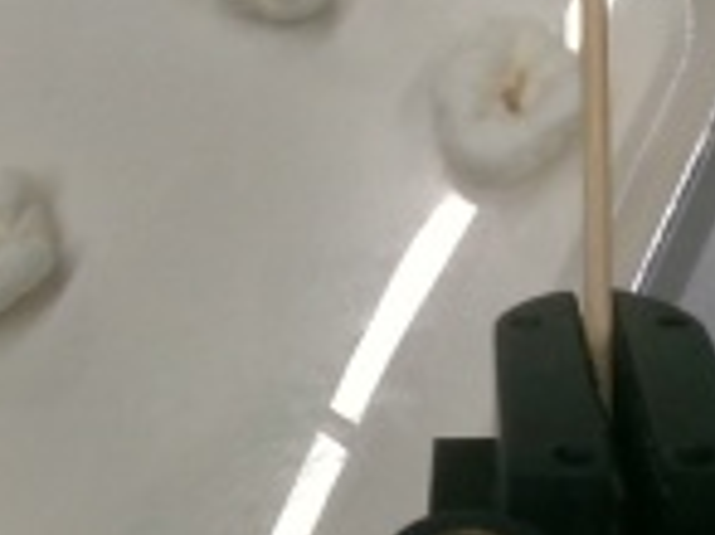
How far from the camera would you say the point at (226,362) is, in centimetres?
I'd estimate 15.5 centimetres.
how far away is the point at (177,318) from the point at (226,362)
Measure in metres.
Looks like 0.010 metres.
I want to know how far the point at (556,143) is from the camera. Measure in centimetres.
That's 14.9 centimetres.
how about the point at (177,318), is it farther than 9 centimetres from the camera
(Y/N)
Y.
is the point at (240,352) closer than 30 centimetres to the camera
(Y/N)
Y.
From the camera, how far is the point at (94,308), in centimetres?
Approximately 16.1 centimetres.
